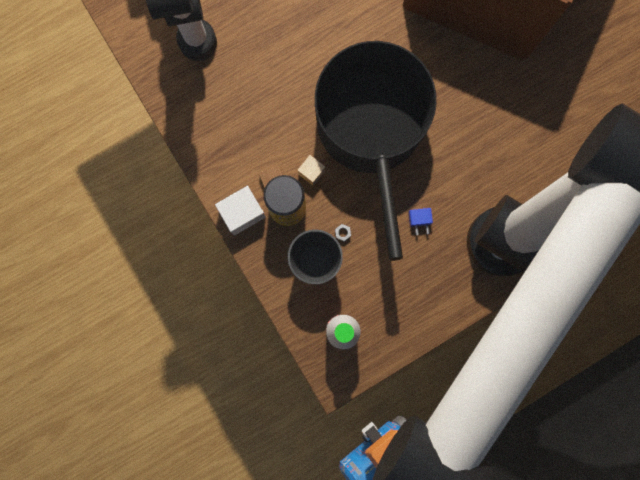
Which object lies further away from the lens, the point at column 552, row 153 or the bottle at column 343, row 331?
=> The farther one is the point at column 552, row 153.
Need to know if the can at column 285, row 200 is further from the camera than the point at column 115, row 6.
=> Nope.
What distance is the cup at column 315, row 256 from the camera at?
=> 111.9 cm or so.
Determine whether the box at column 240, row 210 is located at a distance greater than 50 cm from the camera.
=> Yep.
